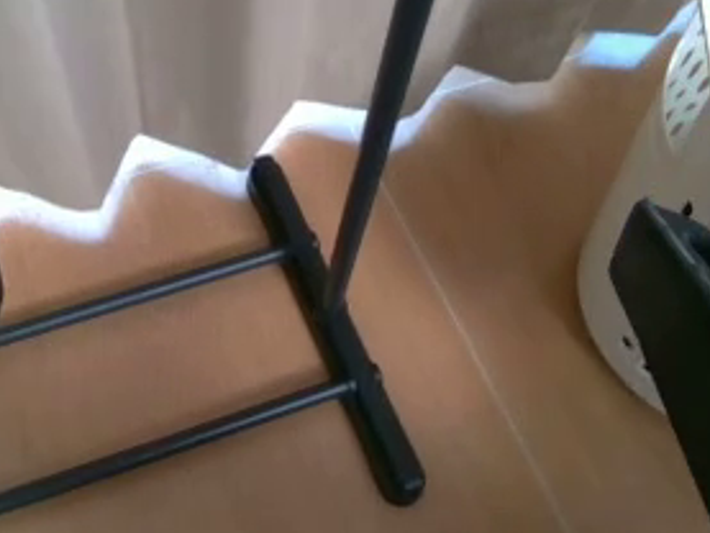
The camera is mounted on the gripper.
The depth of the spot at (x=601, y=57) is 112.7 centimeters.
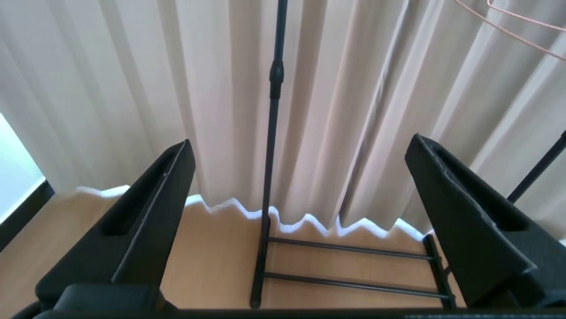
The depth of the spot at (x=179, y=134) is 111.1 centimeters.
